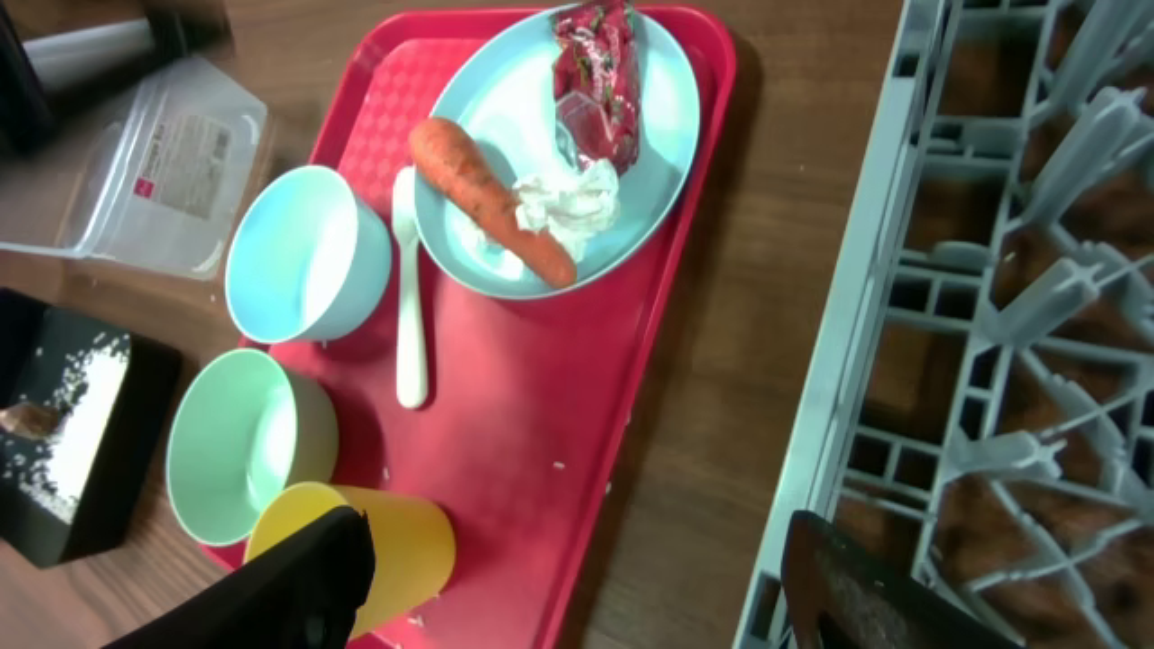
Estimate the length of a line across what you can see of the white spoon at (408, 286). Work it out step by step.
True size ~ 15.8 cm
Opposite edges: (405, 168), (412, 408)
Size in pixels = sqrt((412 - 405)**2 + (408 - 168)**2) = 240 px
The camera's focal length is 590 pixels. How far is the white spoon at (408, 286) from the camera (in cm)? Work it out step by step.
Depth = focal length * true size / size in pixels = 590 * 15.8 / 240 = 38.8 cm
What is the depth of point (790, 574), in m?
0.091
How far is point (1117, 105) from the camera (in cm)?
16.4
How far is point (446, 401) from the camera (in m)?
0.351
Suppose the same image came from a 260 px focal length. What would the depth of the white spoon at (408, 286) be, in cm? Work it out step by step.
Depth = focal length * true size / size in pixels = 260 * 15.8 / 240 = 17.1 cm
